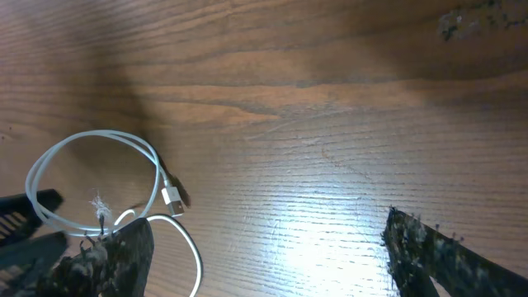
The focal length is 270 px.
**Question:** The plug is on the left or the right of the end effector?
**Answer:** left

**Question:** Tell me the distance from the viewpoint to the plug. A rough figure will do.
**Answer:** approximately 24 centimetres

